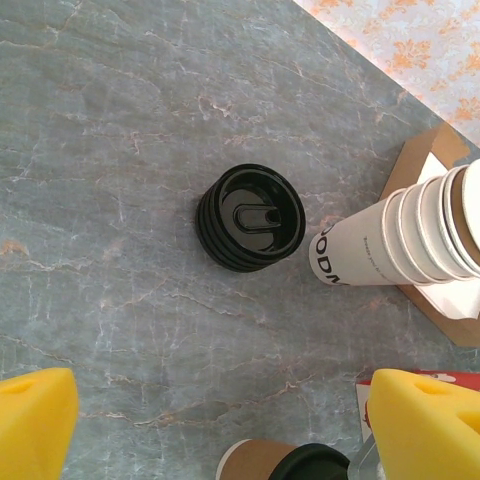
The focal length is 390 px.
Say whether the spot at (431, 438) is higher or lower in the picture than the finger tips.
lower

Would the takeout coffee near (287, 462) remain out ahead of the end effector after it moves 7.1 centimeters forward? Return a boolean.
true

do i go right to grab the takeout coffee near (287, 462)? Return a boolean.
true

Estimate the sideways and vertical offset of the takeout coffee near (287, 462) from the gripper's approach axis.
right: 4.4 centimeters / down: 17.3 centimeters

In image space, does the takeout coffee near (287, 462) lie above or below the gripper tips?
below

